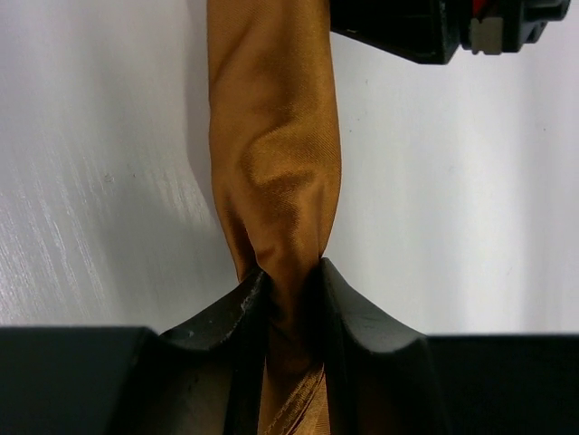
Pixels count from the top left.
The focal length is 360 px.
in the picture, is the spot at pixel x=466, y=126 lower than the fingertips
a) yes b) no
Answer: b
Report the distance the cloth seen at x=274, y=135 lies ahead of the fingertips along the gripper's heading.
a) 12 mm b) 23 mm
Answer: b
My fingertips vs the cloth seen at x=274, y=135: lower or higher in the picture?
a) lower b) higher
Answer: a
